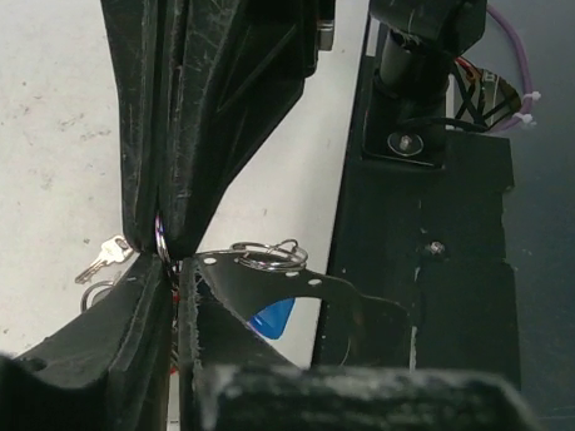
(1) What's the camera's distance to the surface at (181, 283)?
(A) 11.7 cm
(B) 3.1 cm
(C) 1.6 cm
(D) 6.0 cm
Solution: (A)
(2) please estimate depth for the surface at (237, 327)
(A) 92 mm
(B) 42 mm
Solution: (A)
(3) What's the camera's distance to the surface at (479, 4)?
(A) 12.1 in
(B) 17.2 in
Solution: (B)
